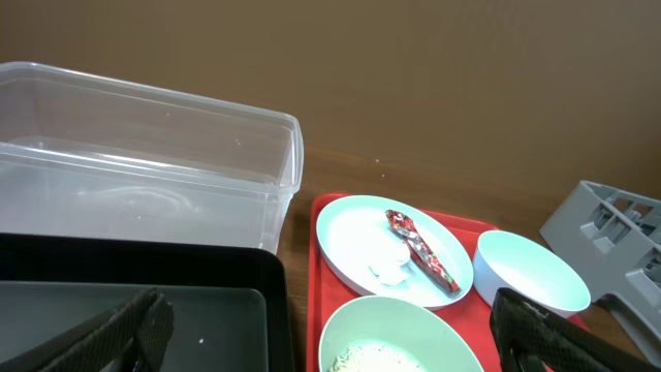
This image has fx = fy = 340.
> pixel (185, 318) vs pixel (34, 64), which is further away
Pixel (34, 64) is further away.
> depth of pixel (471, 21)
(in centimetres)
Somewhere near 52.5 centimetres.
> Is pixel (178, 283) less than 60 centimetres out from the lens?
Yes
